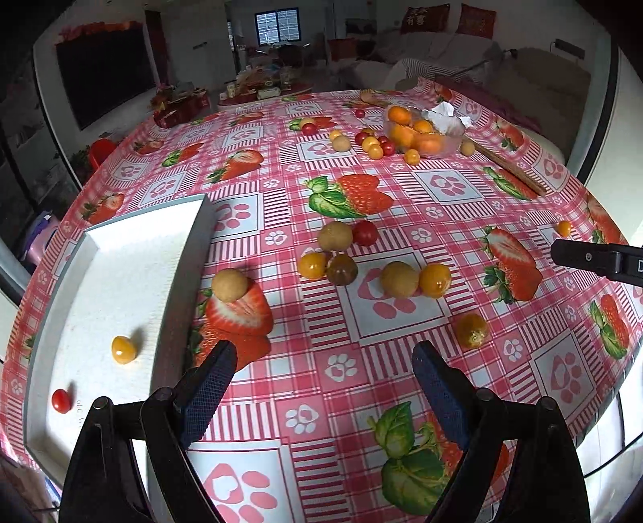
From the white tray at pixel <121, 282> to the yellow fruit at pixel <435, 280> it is 11.4 inches.
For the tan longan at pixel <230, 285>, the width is 1.0 inches.
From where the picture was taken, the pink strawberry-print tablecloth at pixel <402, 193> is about 9.8 inches away.
